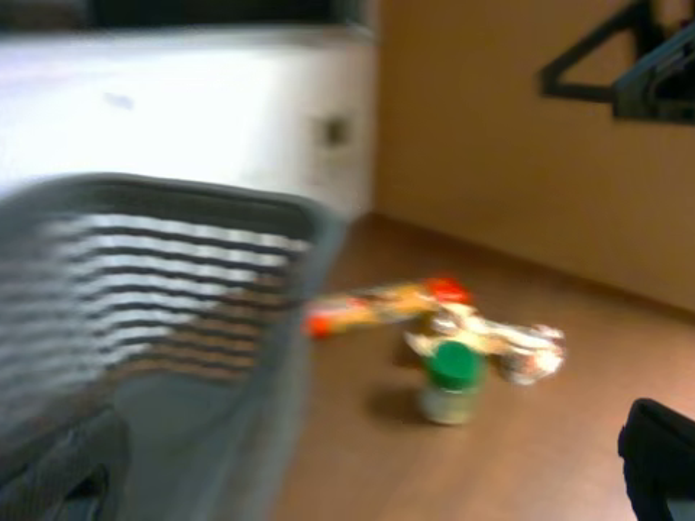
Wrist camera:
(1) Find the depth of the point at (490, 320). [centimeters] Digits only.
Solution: 76.6
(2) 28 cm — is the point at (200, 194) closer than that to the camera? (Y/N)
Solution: N
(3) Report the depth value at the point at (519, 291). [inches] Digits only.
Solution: 33.2
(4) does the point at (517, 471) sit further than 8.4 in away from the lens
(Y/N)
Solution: Y
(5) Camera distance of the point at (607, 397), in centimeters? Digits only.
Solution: 62.1
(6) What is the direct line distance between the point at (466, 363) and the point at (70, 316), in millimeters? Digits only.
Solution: 437
